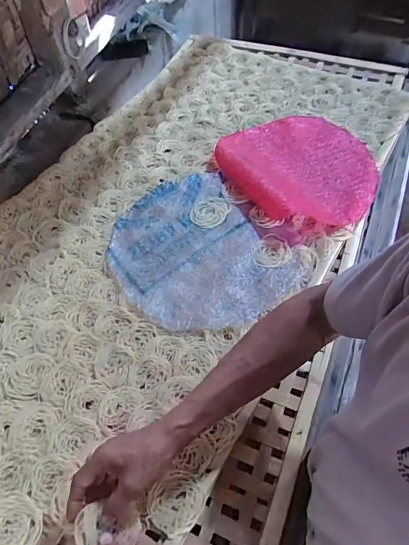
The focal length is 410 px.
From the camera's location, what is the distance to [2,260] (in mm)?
743

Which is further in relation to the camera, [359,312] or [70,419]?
[70,419]

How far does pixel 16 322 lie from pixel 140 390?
0.800ft

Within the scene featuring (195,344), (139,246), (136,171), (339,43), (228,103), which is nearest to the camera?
(195,344)

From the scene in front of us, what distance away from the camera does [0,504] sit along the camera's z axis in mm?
522

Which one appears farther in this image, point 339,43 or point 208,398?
point 339,43

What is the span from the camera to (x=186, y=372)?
616mm

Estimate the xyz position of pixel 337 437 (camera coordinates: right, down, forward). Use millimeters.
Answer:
(135, 167, 412)

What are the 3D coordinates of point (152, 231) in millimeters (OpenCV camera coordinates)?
(-98, -78, 765)

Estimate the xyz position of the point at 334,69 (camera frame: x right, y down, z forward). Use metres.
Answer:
(0.305, -0.475, 0.953)

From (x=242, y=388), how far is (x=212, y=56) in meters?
0.865

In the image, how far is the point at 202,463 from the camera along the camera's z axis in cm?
54.8

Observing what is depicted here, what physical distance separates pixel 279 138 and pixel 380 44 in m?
1.270

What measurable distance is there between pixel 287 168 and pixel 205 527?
0.632m

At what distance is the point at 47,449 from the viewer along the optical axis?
561 mm

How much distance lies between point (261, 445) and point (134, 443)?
203mm

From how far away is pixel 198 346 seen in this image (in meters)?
0.638

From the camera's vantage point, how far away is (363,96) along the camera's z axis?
897mm

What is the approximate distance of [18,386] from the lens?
61.3 centimetres

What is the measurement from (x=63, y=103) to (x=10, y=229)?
460mm

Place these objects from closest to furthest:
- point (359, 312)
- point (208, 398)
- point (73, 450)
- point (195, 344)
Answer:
1. point (359, 312)
2. point (208, 398)
3. point (73, 450)
4. point (195, 344)

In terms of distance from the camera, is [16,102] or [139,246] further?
[16,102]

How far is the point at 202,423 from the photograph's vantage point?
464 millimetres
